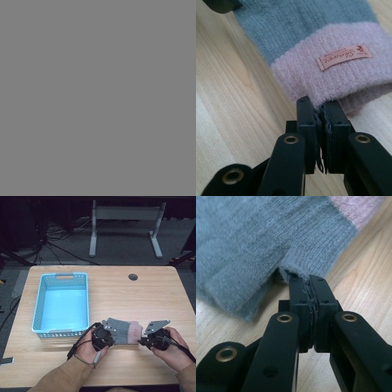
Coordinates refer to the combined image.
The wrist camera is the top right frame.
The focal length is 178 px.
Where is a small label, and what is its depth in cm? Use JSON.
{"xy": [344, 57], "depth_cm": 11.3}
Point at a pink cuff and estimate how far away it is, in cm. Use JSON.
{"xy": [340, 73], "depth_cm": 9.3}
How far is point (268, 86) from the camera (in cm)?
14.6
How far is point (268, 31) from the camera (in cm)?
13.2
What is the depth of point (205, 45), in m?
0.153
